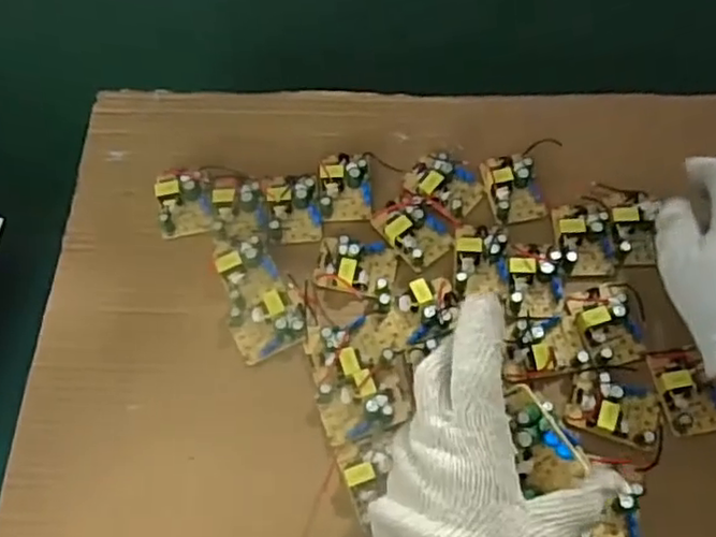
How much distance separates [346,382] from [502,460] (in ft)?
0.424

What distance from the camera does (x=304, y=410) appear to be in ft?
1.388

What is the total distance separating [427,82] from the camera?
94.8cm

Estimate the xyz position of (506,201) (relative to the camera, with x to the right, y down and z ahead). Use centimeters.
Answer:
(9.9, -4.5, 47.1)

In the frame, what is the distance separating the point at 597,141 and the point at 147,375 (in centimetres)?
33.5

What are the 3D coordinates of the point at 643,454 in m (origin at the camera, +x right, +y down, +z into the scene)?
(0.164, 0.107, 0.402)

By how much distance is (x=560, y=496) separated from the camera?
0.325 metres

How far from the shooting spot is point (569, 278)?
1.498 feet

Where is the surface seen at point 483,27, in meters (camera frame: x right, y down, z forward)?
(0.161, -0.308, 0.899)

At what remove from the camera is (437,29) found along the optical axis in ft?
3.007

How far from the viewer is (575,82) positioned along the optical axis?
874 millimetres

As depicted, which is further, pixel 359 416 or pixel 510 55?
pixel 510 55

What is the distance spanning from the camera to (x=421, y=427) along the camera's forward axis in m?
0.337

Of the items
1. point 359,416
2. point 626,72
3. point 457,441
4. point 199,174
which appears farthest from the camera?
point 626,72

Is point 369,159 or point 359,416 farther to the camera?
point 369,159

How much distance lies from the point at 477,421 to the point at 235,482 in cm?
16.9

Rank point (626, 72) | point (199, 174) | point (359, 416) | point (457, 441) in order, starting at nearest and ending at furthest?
point (457, 441), point (359, 416), point (199, 174), point (626, 72)

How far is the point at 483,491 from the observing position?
30.9 cm

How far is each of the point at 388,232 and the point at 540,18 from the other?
53.4 cm

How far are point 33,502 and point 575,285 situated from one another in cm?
35.1

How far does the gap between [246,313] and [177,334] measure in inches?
1.76

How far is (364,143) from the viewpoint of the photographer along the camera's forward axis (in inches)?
19.78
